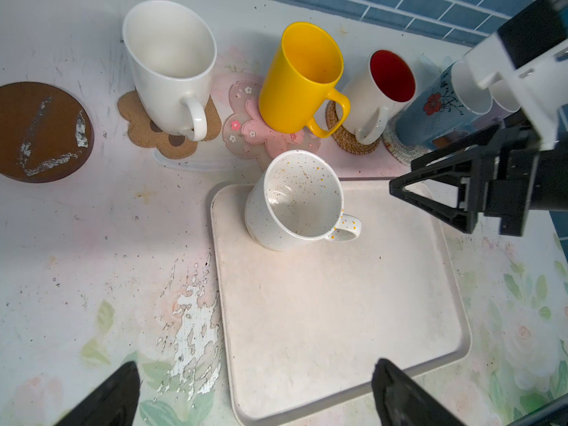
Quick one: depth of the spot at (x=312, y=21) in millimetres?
461 millimetres
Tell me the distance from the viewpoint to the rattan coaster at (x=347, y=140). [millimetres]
413 millimetres
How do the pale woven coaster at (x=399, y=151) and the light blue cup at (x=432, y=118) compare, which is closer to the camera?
The light blue cup
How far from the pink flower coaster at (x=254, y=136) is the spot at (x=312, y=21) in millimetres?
266 millimetres
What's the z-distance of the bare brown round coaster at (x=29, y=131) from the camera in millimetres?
229 millimetres
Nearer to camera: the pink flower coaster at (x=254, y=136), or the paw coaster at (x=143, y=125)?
The paw coaster
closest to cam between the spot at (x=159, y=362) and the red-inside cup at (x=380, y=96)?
The spot at (x=159, y=362)
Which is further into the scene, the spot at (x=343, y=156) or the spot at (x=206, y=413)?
The spot at (x=343, y=156)
